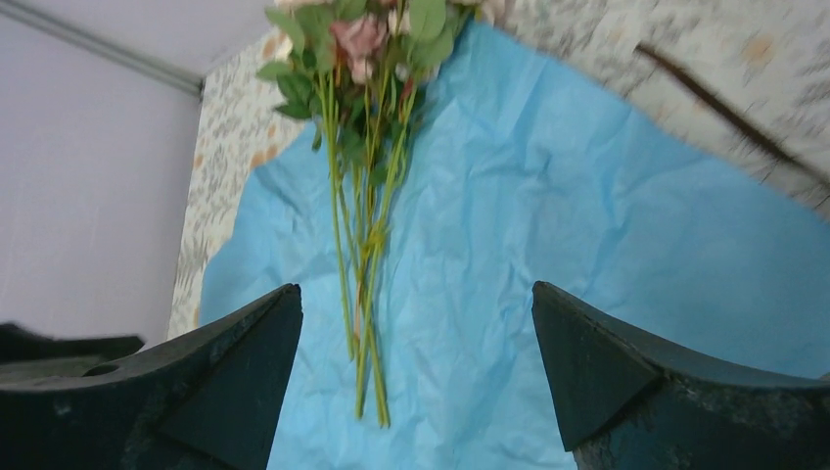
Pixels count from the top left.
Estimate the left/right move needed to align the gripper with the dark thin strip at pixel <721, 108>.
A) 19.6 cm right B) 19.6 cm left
A) 19.6 cm right
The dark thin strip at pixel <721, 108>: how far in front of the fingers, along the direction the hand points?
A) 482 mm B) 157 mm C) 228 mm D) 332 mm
B) 157 mm
